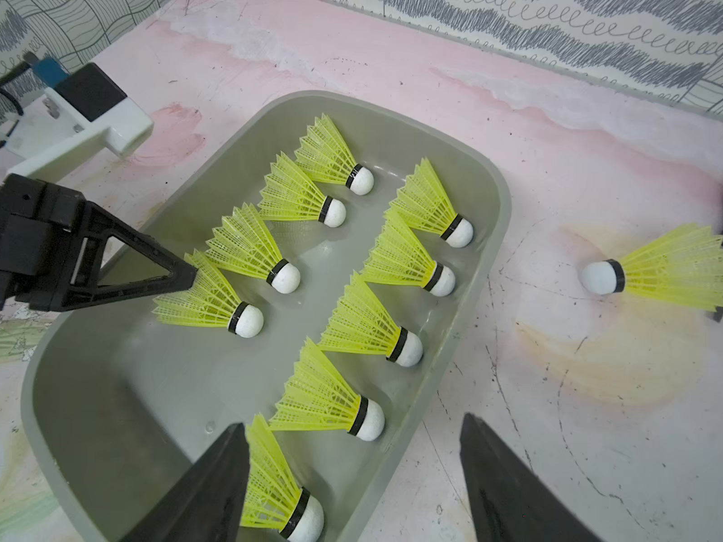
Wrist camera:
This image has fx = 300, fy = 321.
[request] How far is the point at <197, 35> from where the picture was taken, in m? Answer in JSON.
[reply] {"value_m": 0.473}
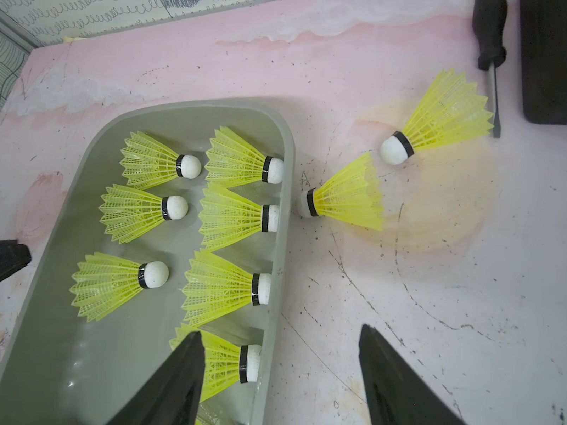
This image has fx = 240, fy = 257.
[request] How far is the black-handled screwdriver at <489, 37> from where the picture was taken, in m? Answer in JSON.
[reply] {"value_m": 0.231}
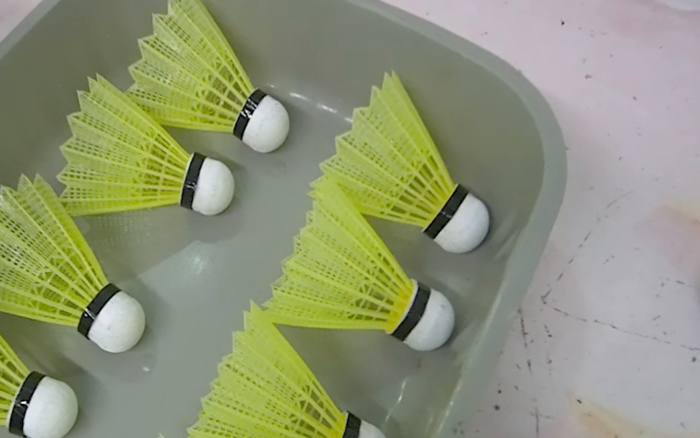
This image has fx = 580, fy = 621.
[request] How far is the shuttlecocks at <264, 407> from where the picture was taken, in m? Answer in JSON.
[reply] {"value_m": 0.203}
